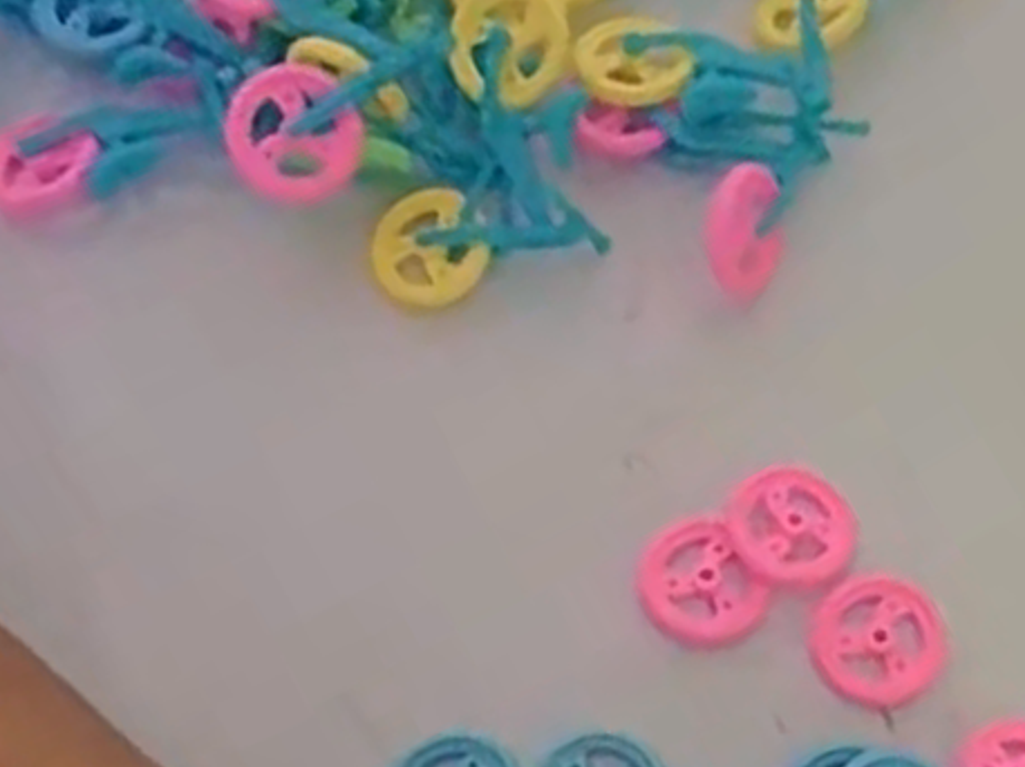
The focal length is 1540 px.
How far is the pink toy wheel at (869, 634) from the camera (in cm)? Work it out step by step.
Edges: (807, 644), (949, 644)
True span ≈ 3.2 cm
Span in pixels = 949 - 807 = 142 px
Depth = focal length × true span / span in pixels = 1540 × 3.2 / 142 = 34.7 cm
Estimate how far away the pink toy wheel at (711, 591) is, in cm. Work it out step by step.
Edges: (663, 529), (731, 646)
True span ≈ 3.1 cm
Span in pixels = √((731 - 663)² + (646 - 529)²) = 135 px
Depth = focal length × true span / span in pixels = 1540 × 3.1 / 135 = 35.4 cm
